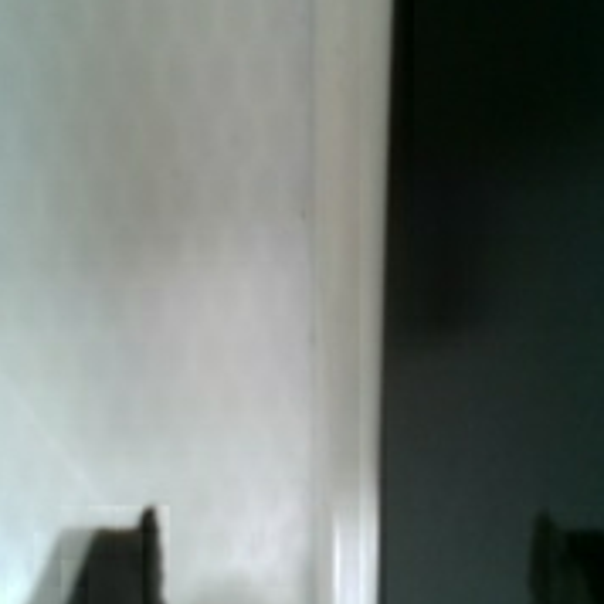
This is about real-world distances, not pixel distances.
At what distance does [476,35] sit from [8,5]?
0.266 ft

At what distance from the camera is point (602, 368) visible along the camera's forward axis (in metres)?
0.115

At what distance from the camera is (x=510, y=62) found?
0.101 m

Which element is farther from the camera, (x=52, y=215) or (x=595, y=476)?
(x=595, y=476)

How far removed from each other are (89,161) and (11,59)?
15 millimetres

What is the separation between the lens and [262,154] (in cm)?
9.6

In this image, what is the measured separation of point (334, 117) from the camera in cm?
9.2

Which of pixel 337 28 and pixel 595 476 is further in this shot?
pixel 595 476

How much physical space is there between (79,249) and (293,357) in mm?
40

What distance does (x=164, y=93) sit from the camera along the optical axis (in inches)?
3.64

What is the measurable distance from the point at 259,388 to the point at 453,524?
1.84 inches

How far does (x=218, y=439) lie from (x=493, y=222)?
0.060 m

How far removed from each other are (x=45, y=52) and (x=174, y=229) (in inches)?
1.03

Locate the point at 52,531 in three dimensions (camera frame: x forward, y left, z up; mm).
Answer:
(106, 48, -25)

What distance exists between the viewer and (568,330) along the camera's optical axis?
112mm

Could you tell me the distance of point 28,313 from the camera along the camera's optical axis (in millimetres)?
97

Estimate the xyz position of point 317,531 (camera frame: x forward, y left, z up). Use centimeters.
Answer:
(11.0, -0.3, -2.6)

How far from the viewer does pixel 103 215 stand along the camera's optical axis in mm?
95

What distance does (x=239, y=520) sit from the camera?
0.109 meters

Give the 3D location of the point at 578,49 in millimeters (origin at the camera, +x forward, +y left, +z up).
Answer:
(102, -53, 27)
